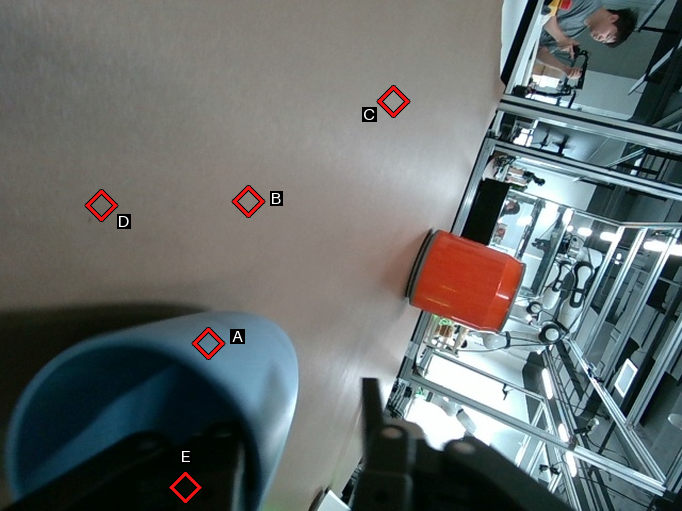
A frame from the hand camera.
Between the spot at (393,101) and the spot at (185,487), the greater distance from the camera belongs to the spot at (393,101).
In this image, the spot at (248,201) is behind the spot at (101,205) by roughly 79 mm.
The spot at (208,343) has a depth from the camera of 138 mm.
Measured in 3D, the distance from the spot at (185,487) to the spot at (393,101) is 347 mm.
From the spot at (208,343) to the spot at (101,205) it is 57 mm.
